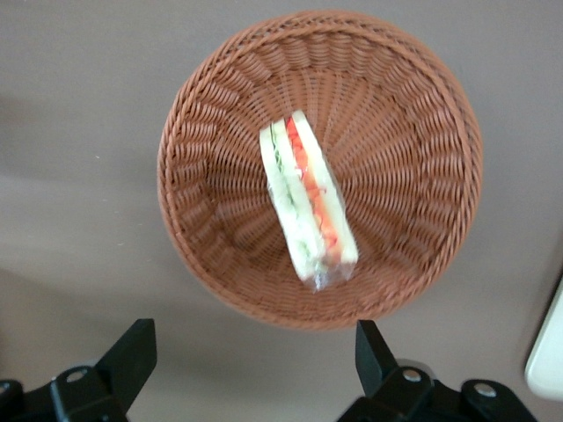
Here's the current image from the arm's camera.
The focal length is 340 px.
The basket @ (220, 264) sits 355mm from the camera.
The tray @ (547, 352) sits 409mm from the camera.
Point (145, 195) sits 372mm from the camera.
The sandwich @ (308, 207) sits 274mm from the camera.
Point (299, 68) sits 319mm from the camera.
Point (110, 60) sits 334mm from the camera.
